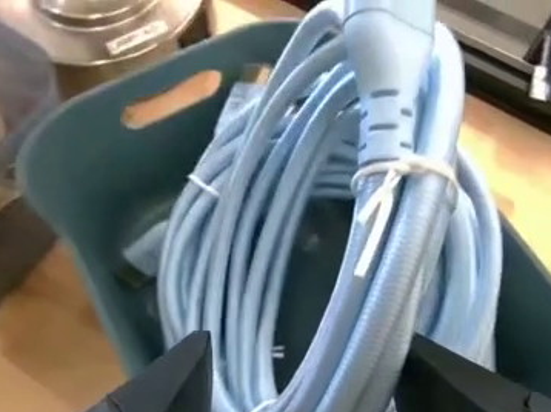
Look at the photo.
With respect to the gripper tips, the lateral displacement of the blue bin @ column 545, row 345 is 0.094 m to the right.
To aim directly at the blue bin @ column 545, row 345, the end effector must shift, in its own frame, down.
